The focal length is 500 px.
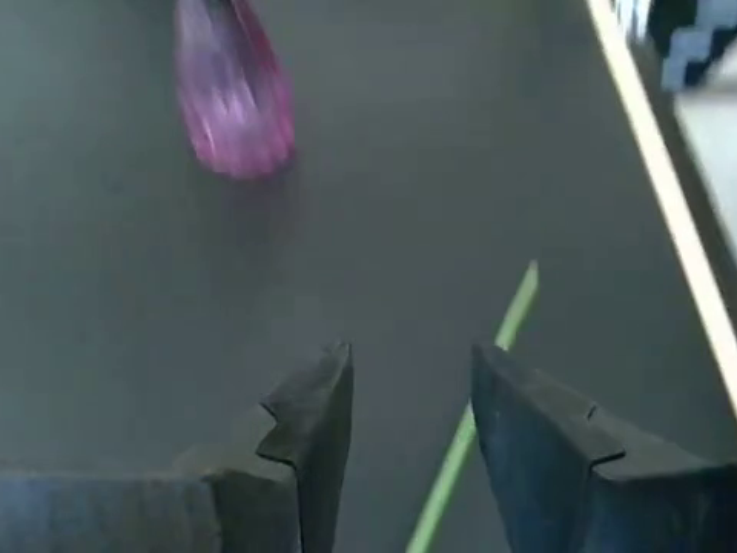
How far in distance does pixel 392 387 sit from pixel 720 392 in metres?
0.191

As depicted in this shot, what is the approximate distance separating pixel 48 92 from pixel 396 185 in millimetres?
236

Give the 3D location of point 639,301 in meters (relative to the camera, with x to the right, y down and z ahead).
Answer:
(0.165, 0.015, 0.300)

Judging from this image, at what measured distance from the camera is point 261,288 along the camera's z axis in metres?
0.286

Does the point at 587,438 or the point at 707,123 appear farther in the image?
the point at 707,123

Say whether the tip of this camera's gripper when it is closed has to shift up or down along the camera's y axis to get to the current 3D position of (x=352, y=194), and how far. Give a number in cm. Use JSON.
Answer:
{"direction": "up", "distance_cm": 7.1}

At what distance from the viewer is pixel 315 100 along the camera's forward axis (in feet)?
1.104

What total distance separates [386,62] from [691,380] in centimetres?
28.3

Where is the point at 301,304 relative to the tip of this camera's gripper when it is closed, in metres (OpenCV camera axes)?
(-0.049, -0.004, 0.175)

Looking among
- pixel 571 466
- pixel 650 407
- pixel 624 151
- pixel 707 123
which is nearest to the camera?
pixel 571 466

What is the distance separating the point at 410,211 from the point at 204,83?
0.138 m

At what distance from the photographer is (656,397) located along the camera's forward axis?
0.914ft

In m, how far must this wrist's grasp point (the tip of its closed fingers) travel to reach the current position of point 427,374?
0.170

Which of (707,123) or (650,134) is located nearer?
(650,134)

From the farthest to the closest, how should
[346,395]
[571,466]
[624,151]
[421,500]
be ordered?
[624,151]
[421,500]
[346,395]
[571,466]

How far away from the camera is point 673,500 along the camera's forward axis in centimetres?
4.5

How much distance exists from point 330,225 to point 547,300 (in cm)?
13.7

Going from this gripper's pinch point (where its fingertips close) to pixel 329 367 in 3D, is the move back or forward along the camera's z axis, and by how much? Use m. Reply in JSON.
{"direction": "back", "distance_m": 0.021}

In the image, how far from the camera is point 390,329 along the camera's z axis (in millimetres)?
282

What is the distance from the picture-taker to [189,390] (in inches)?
10.34

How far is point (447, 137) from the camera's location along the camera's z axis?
333mm

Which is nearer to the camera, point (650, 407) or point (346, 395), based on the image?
point (346, 395)

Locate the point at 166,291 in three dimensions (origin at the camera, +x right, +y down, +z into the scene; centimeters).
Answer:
(-11.4, 0.8, 28.2)

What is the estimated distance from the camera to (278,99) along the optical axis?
0.301m

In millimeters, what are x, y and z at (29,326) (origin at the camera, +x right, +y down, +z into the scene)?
(-184, 27, 269)

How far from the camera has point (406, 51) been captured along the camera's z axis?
35.8 centimetres

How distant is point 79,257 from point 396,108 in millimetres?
219
